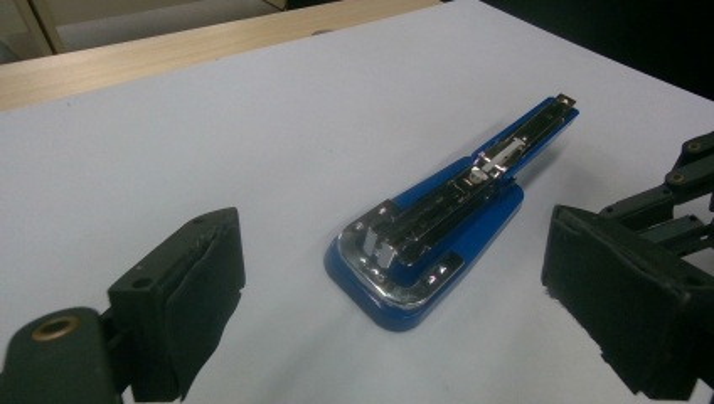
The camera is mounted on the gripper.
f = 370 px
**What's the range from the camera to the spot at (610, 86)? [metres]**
Approximately 0.394 m.

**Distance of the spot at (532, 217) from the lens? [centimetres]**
About 23.4 cm.

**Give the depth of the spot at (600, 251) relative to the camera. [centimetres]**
Around 7.1 cm.

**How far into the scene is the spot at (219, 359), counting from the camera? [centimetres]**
The camera is 14.9 cm from the spot at (219, 359).

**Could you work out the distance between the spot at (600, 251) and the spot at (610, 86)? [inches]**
Best guess: 16.5 in.

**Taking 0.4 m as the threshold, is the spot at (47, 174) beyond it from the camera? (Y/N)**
N.

